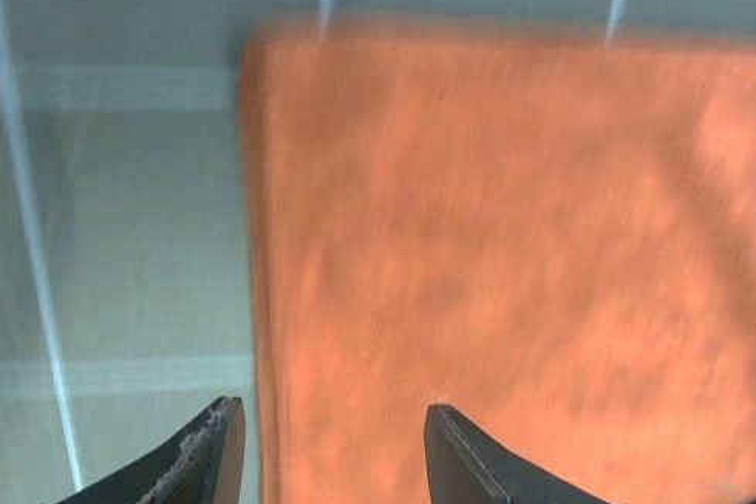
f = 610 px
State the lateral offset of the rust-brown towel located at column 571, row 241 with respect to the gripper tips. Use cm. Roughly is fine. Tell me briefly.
Maybe 9 cm right.
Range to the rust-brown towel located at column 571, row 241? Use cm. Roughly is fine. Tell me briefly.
24 cm or so.
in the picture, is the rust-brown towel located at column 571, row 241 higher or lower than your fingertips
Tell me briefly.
The rust-brown towel located at column 571, row 241 is higher in the picture.
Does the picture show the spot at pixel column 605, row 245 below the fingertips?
No.
